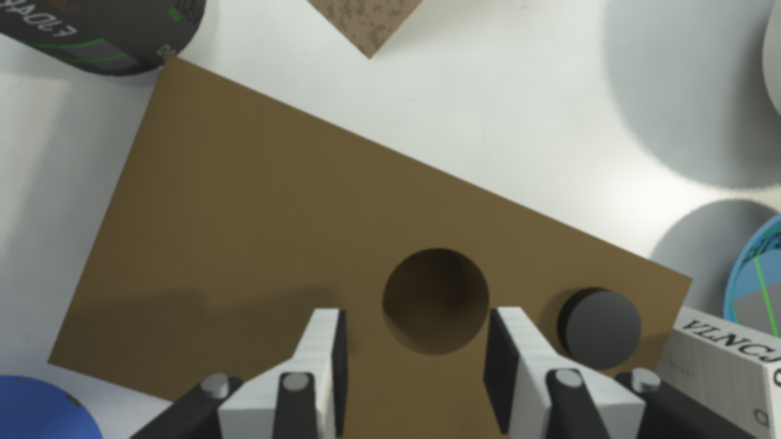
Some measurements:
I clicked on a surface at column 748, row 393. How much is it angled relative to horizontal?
90 degrees.
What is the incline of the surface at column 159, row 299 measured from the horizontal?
0 degrees.
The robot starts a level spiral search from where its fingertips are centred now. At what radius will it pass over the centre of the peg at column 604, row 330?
2.9 inches.
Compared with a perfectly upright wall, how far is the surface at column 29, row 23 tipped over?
0 degrees.
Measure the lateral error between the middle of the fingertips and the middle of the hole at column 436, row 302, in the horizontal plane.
0.5 inches.
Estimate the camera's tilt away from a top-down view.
8 degrees.
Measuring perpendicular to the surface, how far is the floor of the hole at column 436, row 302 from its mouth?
1.2 inches.
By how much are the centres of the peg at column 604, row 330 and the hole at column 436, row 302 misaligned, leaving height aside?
2.4 inches.
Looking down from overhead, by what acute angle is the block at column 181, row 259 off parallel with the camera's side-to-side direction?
22 degrees.
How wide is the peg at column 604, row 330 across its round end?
1.2 inches.
